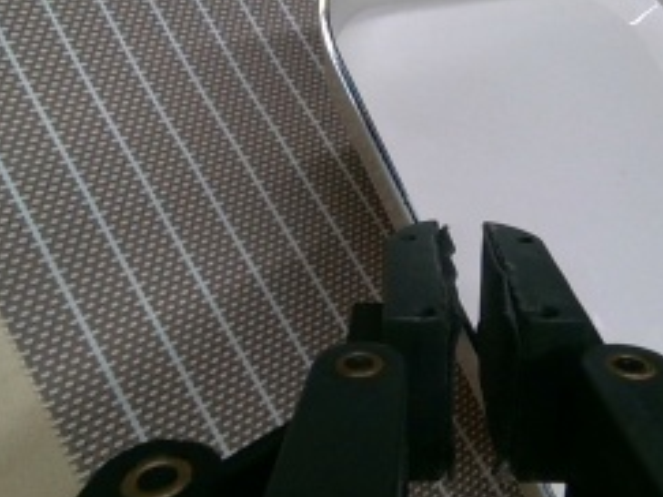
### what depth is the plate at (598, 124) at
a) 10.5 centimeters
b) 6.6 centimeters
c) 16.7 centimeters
c

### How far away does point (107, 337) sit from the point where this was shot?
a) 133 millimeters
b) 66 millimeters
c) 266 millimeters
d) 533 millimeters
a

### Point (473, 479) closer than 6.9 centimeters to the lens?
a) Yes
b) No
b

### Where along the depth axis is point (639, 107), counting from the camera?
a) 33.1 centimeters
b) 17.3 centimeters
b

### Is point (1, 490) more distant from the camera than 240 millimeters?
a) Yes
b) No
b

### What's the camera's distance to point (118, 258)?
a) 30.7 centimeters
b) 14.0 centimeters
b

